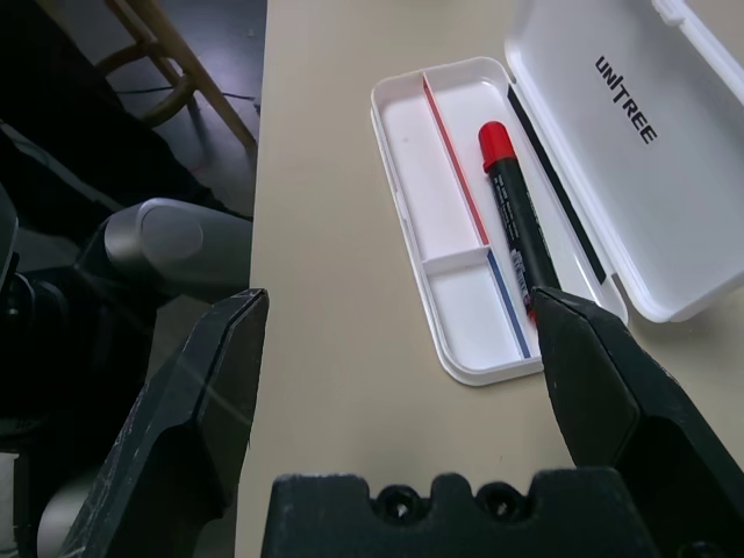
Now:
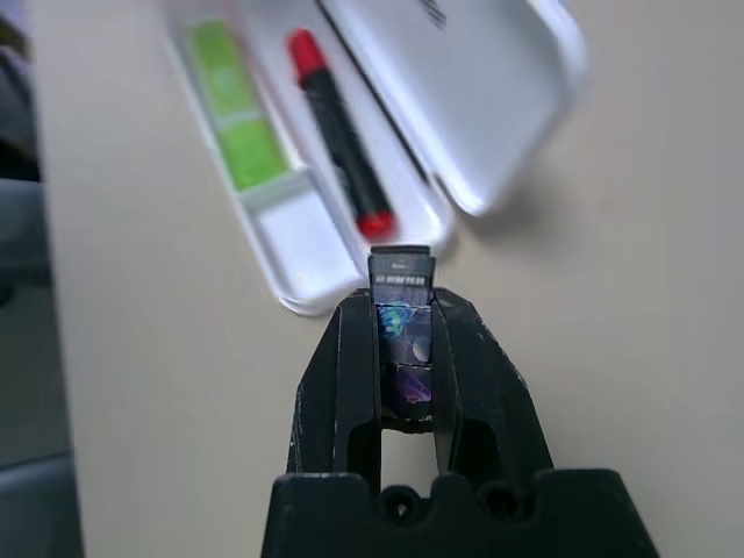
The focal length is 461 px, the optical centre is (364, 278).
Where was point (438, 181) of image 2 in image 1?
[617, 282]
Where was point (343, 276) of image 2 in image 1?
[507, 354]
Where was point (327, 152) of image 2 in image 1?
[505, 236]
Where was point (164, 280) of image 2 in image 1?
[341, 323]
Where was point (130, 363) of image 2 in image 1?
[301, 390]
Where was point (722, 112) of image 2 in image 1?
out of view
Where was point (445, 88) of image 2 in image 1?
[640, 198]
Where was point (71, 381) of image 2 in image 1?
hidden
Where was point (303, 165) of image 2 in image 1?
[481, 245]
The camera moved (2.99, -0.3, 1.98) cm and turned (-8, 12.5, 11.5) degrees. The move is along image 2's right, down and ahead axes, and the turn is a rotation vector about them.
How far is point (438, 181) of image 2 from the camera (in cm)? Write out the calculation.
In image 1: (617, 282)
Lens distortion: small
Corrected for the turn = (617, 282) rotated by (8, -12.5, -11.5) degrees = (492, 182)
Disparity in x = 492 − 438 = 54 px
Pixels from centre = 492 − 364 = 128 px
Depth = (focal length × move right − pixels from centre × move ahead) / disparity = (461 × 2.99 − 128 × 1.98) / 54 = (1378.39 − 253.44) / 54 = 1124.95 / 54 = 20.8 cm
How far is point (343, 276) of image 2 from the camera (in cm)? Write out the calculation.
In image 1: (507, 354)
Lens distortion: small
Corrected for the turn = (507, 354) rotated by (8, -12.5, -11.5) degrees = (407, 269)
Disparity in x = 407 − 343 = 64 px
Pixels from centre = 407 − 364 = 43 px
Depth = (focal length × move right − pixels from centre × move ahead) / disparity = (461 × 2.99 − 43 × 1.98) / 64 = (1378.39 − 85.14) / 64 = 1293.25 / 64 = 20.2 cm
